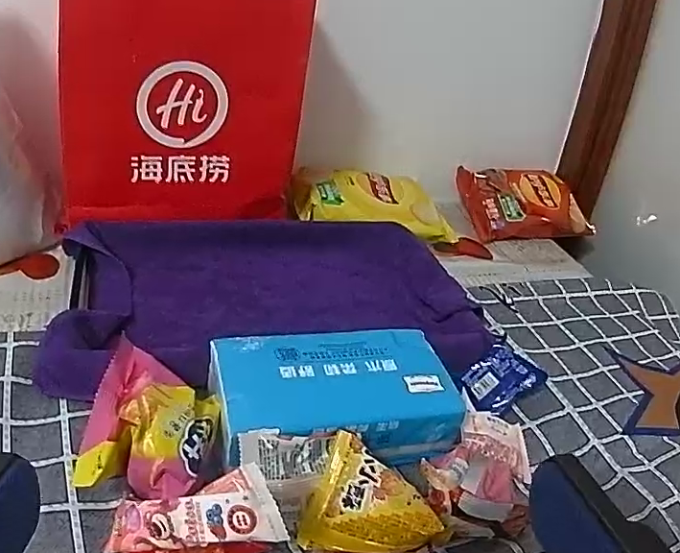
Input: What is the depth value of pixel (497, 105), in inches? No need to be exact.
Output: 30
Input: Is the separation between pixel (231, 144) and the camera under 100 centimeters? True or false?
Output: True
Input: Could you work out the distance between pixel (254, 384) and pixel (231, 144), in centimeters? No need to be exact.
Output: 28
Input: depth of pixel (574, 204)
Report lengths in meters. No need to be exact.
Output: 0.78
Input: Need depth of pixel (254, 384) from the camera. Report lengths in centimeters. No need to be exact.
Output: 35
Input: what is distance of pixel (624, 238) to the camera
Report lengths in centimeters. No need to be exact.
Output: 78
